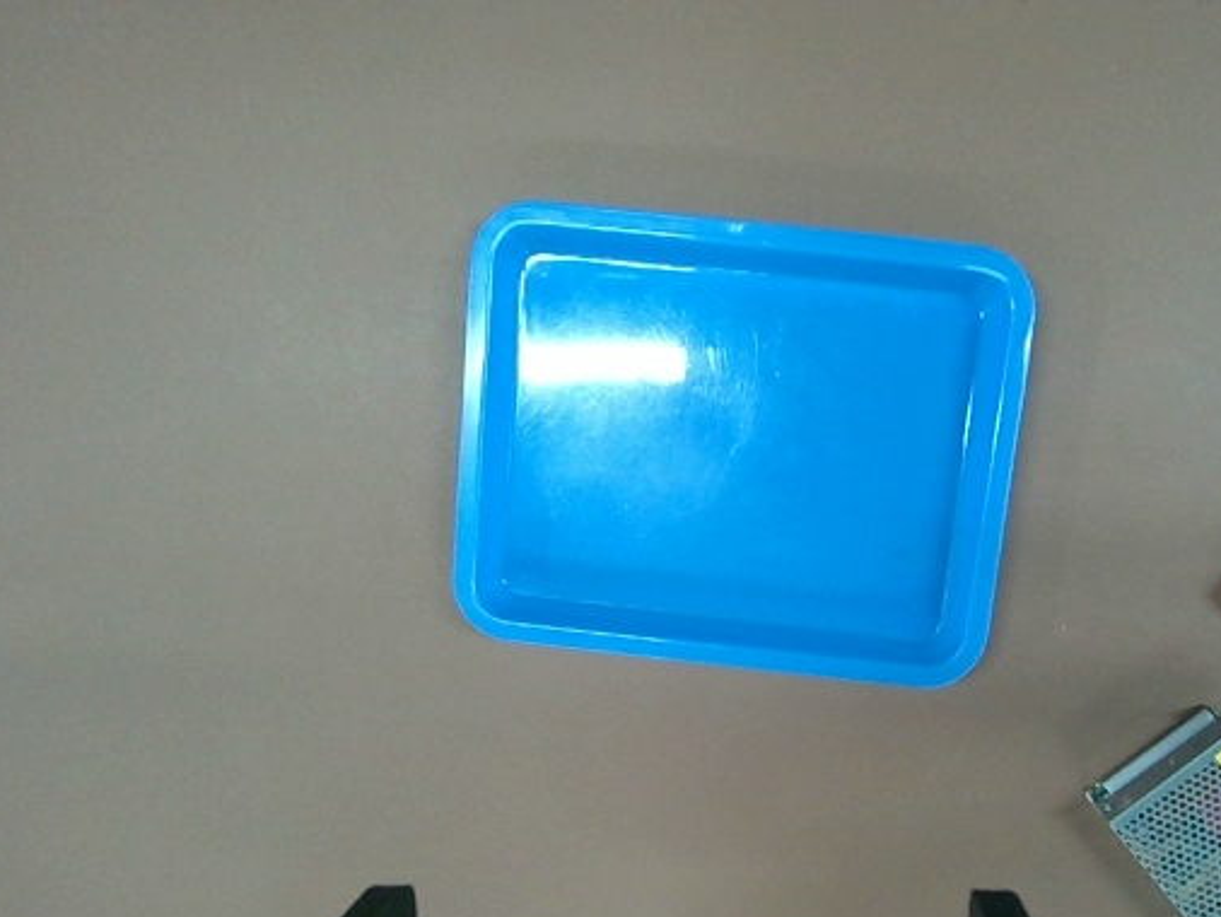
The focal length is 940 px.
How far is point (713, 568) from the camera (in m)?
0.600
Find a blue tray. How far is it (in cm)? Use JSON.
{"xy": [744, 447], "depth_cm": 58.7}
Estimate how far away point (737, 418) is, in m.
0.585
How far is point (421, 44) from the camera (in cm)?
55.5
